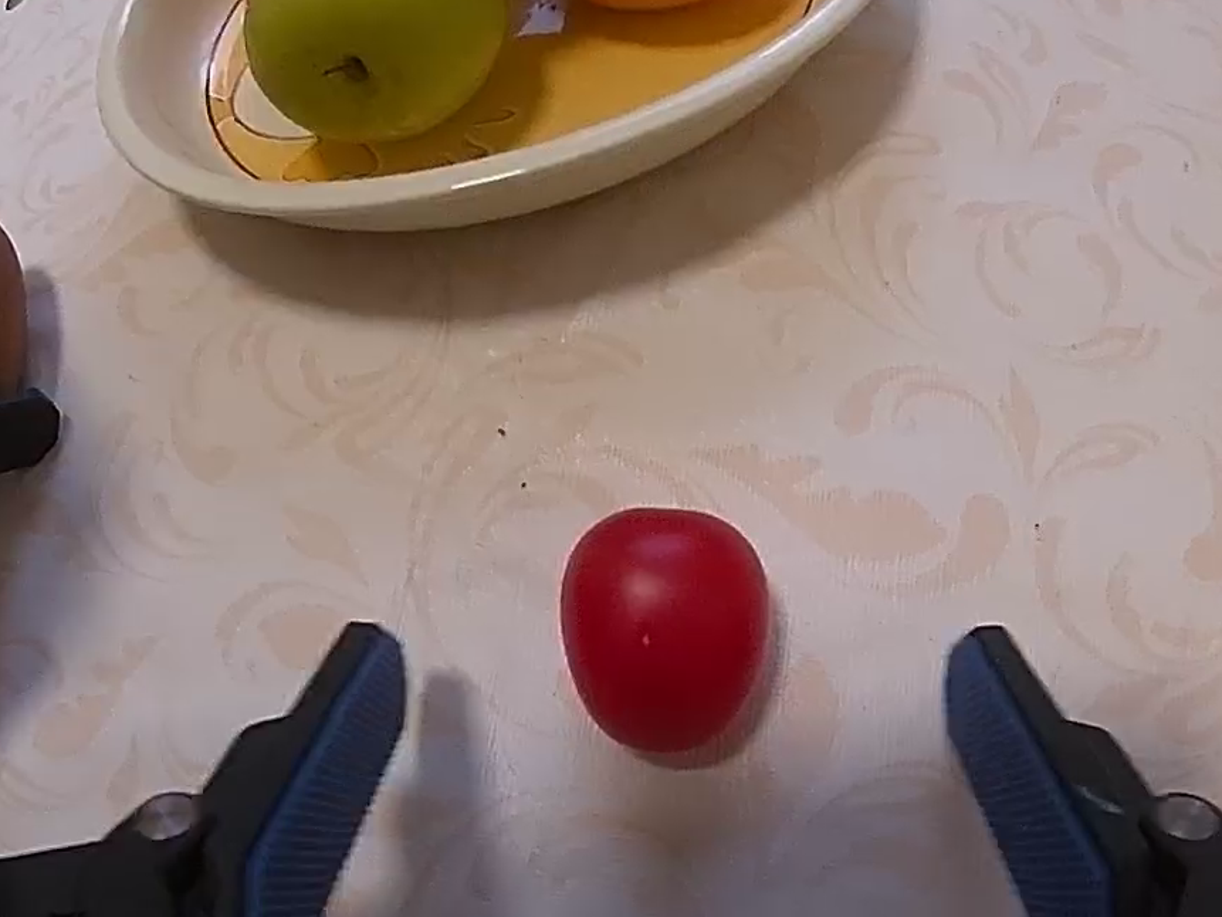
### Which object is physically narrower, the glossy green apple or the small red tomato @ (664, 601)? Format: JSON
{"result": "small red tomato"}

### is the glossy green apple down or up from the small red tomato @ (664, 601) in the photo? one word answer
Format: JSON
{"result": "up"}

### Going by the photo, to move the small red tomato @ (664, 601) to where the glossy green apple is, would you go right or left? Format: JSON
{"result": "left"}

